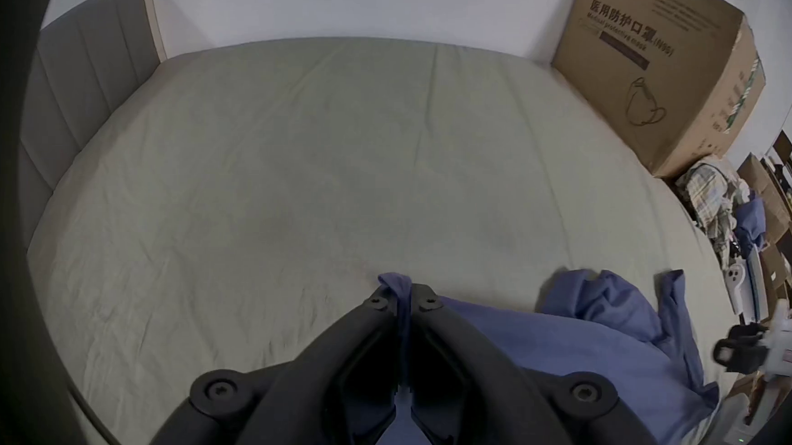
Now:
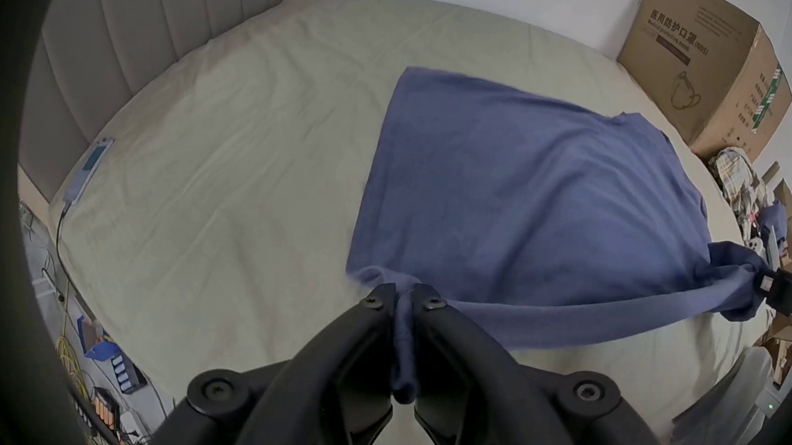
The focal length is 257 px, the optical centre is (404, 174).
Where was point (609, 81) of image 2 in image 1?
[544, 110]
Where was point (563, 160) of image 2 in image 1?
hidden
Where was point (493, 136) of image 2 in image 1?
hidden
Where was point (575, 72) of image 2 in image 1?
[494, 118]
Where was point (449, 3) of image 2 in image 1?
[334, 36]
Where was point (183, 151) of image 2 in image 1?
out of view
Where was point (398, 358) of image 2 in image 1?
on the gripper
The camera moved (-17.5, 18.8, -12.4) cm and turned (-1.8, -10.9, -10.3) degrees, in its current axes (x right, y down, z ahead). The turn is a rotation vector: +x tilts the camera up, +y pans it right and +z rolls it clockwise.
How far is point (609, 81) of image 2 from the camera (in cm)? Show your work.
Same point in image 1: (544, 110)
Lens distortion: too large to triangulate
Depth ≈ 58.7 cm
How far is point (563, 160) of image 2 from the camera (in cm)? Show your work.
Same point in image 1: hidden, so can't triangulate
Depth ≈ 31.8 cm
